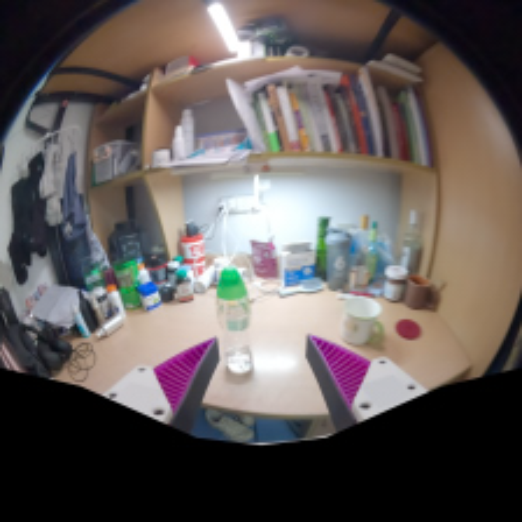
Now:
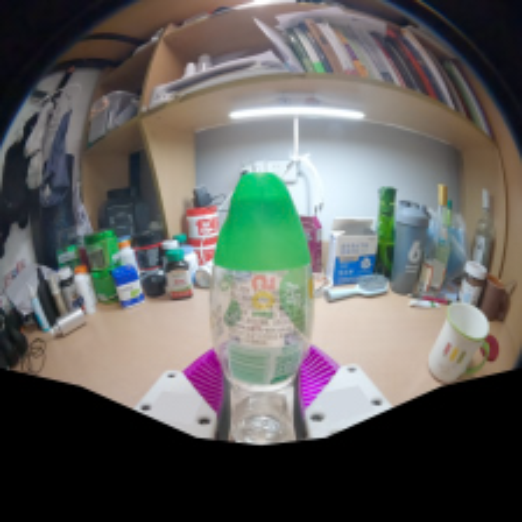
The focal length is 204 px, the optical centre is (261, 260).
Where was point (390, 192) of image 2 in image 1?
[325, 220]
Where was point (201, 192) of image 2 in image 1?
[191, 225]
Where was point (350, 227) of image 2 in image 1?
[295, 248]
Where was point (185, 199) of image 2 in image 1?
[179, 229]
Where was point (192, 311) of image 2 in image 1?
[196, 308]
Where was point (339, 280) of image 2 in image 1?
[288, 283]
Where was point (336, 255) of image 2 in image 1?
[285, 267]
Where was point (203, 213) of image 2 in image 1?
[194, 241]
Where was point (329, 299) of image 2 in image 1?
[281, 295]
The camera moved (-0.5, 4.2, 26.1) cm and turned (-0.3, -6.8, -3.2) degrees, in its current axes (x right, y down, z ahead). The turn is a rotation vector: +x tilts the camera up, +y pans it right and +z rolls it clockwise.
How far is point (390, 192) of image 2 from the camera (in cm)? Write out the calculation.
In image 1: (325, 220)
Lens distortion: too large to triangulate
Depth by eye: about 42.2 cm
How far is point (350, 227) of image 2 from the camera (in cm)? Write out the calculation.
In image 1: (295, 248)
Lens distortion: too large to triangulate
Depth by eye: about 44.9 cm
